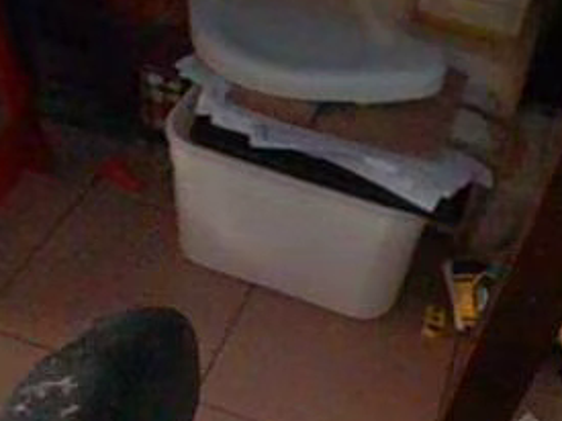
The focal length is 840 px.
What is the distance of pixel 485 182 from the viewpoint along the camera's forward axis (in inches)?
35.37

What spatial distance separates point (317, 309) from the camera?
1.037m

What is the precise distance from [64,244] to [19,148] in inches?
5.06

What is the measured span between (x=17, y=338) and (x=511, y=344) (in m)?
0.564

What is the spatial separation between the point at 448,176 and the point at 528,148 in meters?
0.122

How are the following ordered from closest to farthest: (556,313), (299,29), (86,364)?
(86,364) → (556,313) → (299,29)

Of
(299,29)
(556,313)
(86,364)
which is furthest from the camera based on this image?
(299,29)

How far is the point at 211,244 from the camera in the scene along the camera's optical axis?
3.366 ft

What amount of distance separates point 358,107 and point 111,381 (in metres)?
0.862

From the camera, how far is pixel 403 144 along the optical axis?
0.889 meters

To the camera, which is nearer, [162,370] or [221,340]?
[162,370]

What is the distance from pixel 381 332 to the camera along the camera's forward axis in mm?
1021

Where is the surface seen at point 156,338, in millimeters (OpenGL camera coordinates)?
(-13, -14, -89)

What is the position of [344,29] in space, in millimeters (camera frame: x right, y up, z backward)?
(74, 204, -972)

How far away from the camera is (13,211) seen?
111.2 cm

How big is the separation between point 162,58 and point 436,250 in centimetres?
44.1

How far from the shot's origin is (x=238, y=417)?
0.908 m

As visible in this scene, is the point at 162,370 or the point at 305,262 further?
the point at 305,262

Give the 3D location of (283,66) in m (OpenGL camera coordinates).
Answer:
(0.004, 0.151, -0.907)

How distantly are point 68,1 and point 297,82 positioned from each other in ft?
1.288

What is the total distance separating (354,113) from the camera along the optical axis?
915 mm

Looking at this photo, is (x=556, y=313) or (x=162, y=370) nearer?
(x=162, y=370)

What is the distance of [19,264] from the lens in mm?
1046
